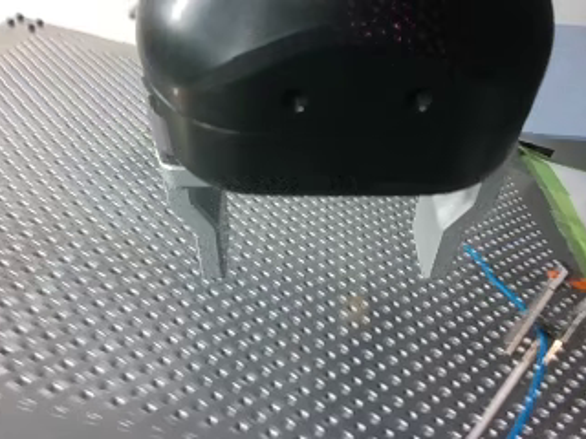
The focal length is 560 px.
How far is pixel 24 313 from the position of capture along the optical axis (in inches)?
15.34

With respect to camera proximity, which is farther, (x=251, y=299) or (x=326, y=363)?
(x=251, y=299)

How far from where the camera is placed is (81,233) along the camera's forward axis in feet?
1.56

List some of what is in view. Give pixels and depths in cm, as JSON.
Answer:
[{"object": "perforated bench", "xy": [26, 227], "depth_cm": 46.6}]

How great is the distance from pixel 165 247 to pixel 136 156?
0.16 metres

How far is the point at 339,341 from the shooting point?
0.44m

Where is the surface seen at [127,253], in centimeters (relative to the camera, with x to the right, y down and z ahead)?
(-14.1, 2.9, 46.9)

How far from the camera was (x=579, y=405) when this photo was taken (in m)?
0.45

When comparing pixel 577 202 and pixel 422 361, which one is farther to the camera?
pixel 577 202

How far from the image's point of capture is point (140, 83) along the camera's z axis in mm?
765

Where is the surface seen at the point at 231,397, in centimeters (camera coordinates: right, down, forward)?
(-4.2, 12.1, 37.3)

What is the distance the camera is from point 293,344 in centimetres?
42.7

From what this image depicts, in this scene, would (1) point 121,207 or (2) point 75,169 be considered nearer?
(1) point 121,207

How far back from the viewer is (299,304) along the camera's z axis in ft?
1.54

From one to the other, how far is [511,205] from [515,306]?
0.744ft

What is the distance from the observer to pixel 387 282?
0.52 metres

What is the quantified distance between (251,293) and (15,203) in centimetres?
22.4

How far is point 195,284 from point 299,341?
0.325 ft
